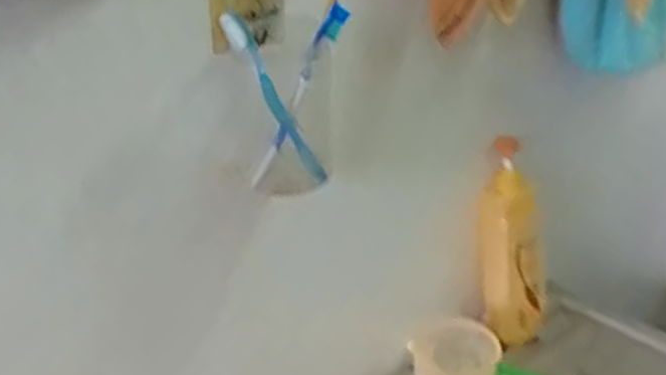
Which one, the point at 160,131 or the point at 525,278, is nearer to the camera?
the point at 160,131

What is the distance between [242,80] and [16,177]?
220 millimetres

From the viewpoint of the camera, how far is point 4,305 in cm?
67.0

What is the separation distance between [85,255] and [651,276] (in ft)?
3.293

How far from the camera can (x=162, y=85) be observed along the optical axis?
0.649 metres

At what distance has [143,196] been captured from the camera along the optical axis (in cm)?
71.3

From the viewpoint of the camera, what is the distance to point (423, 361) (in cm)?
86.8

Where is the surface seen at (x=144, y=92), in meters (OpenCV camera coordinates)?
(-0.154, -0.077, 0.639)

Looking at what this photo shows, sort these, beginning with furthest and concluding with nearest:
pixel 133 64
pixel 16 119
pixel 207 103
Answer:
pixel 207 103 > pixel 133 64 > pixel 16 119

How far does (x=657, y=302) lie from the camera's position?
1367mm

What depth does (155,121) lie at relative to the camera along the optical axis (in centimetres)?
65.5

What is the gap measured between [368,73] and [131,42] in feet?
0.869

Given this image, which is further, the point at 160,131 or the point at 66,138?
the point at 160,131

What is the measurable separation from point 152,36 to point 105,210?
0.541 feet

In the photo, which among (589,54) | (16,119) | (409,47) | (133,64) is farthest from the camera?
(589,54)

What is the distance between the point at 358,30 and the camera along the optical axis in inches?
29.62

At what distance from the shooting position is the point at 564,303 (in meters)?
1.049

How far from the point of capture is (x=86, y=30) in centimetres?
57.5

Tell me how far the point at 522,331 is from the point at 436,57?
0.380m

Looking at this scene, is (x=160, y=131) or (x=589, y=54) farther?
(x=589, y=54)

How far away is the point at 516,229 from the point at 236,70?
1.371ft

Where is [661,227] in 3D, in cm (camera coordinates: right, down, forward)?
(54.9, 6.7, 130.5)

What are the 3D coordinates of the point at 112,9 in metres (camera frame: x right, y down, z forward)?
(-0.164, -0.132, 0.581)
